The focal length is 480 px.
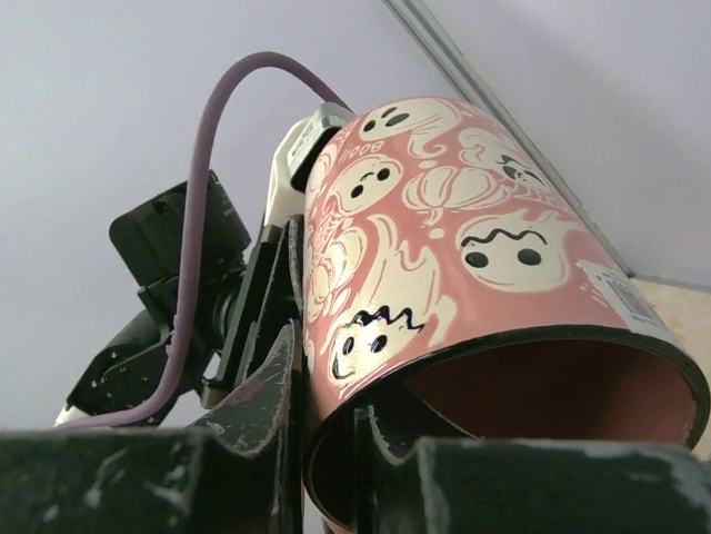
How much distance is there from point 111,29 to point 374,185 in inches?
26.14

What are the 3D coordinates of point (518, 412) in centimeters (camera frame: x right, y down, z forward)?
(5.0, 4.4, 14.7)

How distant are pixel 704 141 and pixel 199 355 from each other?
1.788ft

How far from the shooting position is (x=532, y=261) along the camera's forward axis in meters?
0.098

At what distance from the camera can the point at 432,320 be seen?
0.302ft

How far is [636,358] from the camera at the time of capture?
0.124m

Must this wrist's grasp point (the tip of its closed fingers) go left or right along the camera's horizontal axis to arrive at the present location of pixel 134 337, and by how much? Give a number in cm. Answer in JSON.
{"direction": "left", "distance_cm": 12.9}

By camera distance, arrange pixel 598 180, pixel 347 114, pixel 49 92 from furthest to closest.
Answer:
pixel 598 180
pixel 49 92
pixel 347 114

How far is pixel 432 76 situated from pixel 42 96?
1.785ft

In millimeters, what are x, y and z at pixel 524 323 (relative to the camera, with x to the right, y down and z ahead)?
(30, 10, 86)

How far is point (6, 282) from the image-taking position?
2.088ft

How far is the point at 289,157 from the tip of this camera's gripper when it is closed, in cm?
12.5

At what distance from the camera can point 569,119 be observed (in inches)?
25.51

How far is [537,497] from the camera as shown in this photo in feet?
0.104

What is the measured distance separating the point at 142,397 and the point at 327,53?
22.22 inches

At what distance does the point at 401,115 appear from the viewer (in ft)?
0.502

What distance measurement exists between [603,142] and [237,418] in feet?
2.220

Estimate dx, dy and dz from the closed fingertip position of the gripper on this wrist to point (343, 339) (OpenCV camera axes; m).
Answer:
(0.005, -0.006, -0.047)

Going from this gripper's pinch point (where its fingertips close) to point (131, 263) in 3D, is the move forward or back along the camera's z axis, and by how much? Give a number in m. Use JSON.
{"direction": "forward", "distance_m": 0.140}

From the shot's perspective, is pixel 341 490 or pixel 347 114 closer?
pixel 341 490

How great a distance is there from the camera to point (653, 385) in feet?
0.390

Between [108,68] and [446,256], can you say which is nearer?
[446,256]

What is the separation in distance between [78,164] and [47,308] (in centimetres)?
20.3

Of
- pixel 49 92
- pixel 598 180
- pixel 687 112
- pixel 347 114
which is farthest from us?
pixel 598 180

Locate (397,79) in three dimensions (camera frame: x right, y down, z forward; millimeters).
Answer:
(62, -279, 718)

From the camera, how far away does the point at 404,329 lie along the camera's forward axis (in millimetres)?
94
